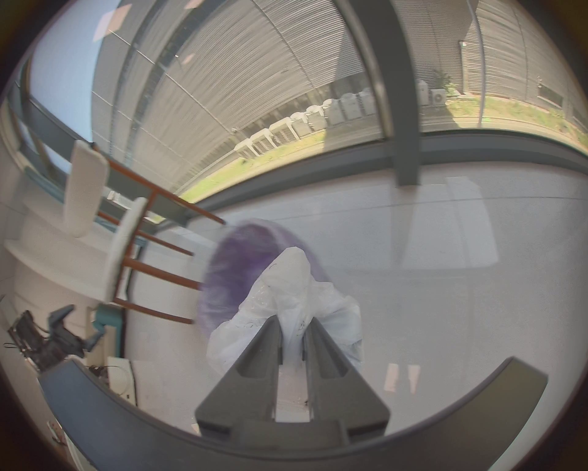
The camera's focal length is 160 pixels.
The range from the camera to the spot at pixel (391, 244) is 361 millimetres.
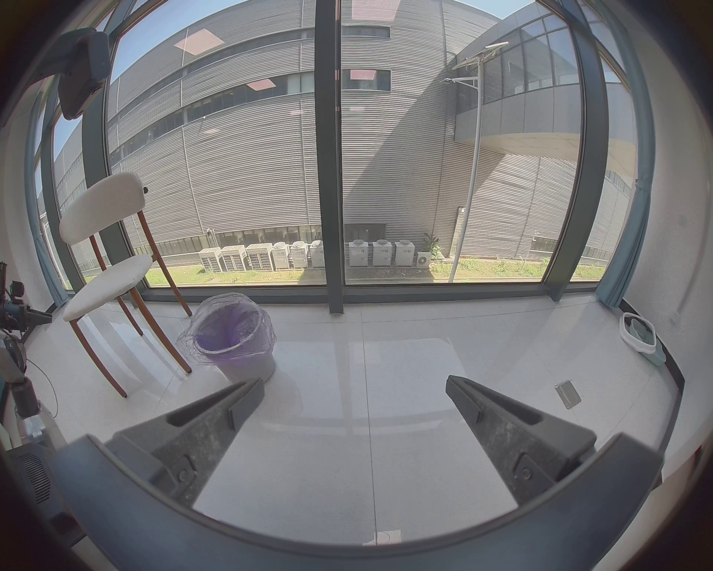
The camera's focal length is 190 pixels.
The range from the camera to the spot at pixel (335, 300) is 814 millimetres.
